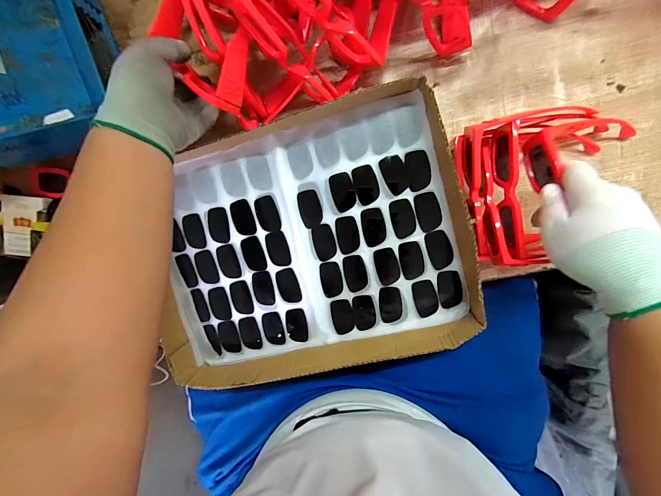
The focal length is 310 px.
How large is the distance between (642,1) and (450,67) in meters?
0.213

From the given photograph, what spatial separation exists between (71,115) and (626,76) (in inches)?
25.11

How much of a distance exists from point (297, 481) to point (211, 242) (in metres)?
0.304

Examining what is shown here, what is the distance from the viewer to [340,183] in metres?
0.510

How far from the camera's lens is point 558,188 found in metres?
0.302

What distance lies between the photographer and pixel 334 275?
0.427 metres

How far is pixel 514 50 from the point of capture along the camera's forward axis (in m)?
0.371

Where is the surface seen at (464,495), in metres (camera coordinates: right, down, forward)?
(0.107, 0.198, 0.246)

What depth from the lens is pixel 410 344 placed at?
38.9cm

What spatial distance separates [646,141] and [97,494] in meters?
0.610

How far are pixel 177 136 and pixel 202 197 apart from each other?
0.130 m

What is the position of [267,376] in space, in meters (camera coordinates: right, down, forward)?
(-0.084, 0.169, 0.407)

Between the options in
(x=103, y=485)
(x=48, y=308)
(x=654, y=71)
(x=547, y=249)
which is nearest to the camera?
(x=103, y=485)

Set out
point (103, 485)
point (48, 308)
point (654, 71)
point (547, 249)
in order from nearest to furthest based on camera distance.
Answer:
1. point (103, 485)
2. point (48, 308)
3. point (547, 249)
4. point (654, 71)

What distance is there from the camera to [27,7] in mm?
328

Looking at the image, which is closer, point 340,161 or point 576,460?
point 340,161

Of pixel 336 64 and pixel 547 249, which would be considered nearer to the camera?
pixel 547 249

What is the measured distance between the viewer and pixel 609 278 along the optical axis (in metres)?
0.244

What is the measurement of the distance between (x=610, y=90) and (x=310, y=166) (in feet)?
1.217

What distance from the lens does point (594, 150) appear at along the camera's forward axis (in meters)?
0.370

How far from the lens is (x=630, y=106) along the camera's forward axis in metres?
0.366

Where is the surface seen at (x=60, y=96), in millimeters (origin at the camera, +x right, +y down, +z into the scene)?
(-298, -167, 340)

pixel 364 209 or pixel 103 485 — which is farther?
pixel 364 209
